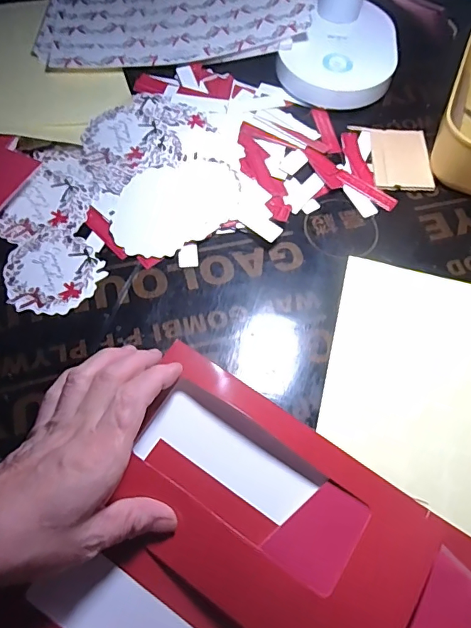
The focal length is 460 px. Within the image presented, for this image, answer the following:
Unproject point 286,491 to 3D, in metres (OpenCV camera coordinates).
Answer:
(0.032, 0.112, 0.286)

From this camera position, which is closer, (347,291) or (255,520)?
(255,520)

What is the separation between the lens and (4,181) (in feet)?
1.184

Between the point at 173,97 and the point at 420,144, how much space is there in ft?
0.791

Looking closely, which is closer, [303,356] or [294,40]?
[303,356]

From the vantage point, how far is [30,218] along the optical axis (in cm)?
38.2

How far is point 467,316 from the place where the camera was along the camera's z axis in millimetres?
362

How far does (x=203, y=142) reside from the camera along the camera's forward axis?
0.421 m

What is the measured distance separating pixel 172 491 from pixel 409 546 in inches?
5.72

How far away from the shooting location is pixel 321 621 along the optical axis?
0.246m

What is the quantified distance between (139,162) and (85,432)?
24.6 centimetres

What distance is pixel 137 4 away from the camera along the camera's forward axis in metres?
0.525

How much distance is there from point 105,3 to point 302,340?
45.2cm

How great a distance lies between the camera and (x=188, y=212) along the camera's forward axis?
15.16 inches

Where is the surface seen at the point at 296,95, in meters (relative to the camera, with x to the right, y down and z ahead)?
(0.061, -0.216, 0.466)

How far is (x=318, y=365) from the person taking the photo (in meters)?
0.335

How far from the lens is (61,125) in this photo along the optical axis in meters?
0.442

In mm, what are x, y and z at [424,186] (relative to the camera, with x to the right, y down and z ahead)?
(167, -112, 413)

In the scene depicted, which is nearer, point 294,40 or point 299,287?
point 299,287

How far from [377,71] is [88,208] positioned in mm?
308

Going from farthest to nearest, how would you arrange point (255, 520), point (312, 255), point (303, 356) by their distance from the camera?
point (312, 255), point (303, 356), point (255, 520)

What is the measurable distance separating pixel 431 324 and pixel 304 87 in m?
0.268

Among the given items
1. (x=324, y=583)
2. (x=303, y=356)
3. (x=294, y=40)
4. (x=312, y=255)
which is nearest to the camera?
(x=324, y=583)
